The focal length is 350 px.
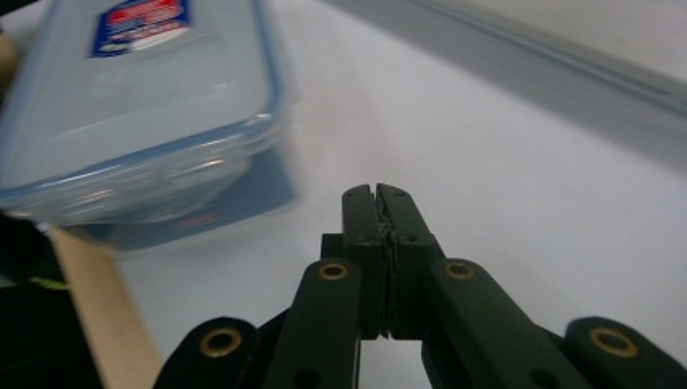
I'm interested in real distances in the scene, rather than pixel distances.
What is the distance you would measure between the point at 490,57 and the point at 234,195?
0.186 m

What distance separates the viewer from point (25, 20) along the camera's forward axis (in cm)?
33.6

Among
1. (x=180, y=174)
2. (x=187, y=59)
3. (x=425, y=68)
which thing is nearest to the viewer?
(x=180, y=174)

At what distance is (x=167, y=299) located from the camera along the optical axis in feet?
0.562

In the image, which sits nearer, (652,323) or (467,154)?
(652,323)

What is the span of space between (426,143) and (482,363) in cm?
16.4

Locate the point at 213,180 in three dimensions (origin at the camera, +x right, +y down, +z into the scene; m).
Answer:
(-0.052, -0.005, 0.141)

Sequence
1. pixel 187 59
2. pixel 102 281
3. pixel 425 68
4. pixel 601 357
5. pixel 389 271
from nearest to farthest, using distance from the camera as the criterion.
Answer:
1. pixel 601 357
2. pixel 389 271
3. pixel 187 59
4. pixel 102 281
5. pixel 425 68

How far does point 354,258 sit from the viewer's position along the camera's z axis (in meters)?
0.079

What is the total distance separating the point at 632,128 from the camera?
7.36 inches

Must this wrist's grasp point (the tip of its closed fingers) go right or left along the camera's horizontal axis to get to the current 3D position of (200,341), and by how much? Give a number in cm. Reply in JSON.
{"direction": "left", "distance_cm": 3.0}

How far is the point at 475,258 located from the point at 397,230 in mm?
94

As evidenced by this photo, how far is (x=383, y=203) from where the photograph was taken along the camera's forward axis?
100mm

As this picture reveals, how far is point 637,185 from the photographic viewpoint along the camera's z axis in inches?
6.66

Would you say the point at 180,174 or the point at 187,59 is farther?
the point at 187,59

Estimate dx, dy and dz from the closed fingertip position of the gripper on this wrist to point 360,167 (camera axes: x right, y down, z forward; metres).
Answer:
(0.001, -0.021, 0.086)

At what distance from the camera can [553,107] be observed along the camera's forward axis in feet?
0.663

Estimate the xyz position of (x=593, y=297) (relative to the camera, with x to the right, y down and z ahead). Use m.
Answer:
(0.105, 0.043, 0.146)

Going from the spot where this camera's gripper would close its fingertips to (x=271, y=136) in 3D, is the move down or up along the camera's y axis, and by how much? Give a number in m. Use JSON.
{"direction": "up", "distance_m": 0.029}

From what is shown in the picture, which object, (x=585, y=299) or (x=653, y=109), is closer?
(x=585, y=299)

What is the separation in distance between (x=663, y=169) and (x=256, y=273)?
20.6 cm

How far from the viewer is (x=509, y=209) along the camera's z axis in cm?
17.2

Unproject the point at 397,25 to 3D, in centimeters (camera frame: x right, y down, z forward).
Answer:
(4.1, -12.7, 26.4)

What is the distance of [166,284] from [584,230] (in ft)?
0.663

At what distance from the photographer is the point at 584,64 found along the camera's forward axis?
0.667ft

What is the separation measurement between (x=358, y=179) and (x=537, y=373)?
0.153 m

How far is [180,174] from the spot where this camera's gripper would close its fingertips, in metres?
0.075
